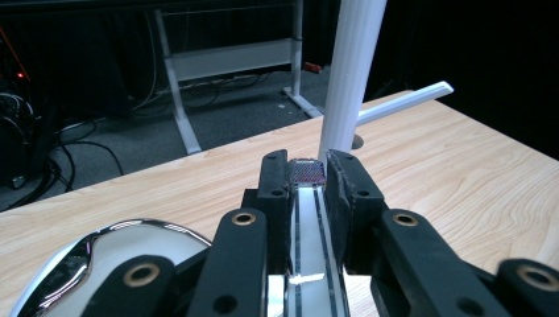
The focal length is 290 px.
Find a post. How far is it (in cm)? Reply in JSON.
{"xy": [350, 73], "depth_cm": 14.2}
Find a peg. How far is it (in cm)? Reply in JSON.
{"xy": [405, 99], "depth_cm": 14.9}
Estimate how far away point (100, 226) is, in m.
0.330
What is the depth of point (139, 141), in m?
1.497
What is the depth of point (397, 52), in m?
1.447
